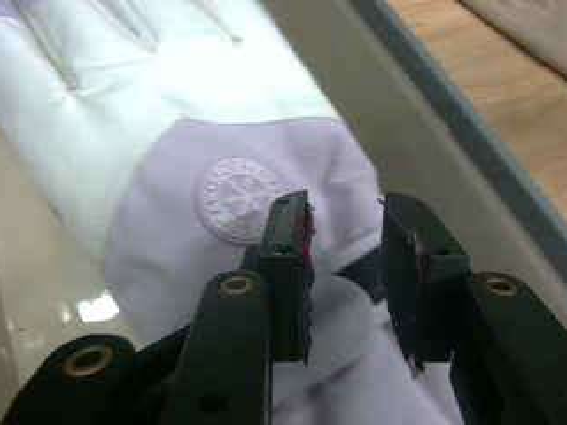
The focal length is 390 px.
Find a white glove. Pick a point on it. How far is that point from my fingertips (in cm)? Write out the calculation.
Where the fingertips would meet: at (342, 238), depth ≈ 11.4 cm
White glove: at (155, 114), depth ≈ 10.9 cm
Forward = object depth - fingertip depth = 10.9 - 11.4 = -0.5 cm
Right of the fingertips ≈ -5.4 cm
Down from the fingertips ≈ -3.6 cm
Distance = sqrt(forward^2 + right^2 + down^2) = sqrt((-0.5)^2 + (-5.4)^2 + (-3.6)^2) = 6.5 cm
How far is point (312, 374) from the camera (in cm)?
10.0
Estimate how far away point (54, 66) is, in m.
0.118
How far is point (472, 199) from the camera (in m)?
0.140
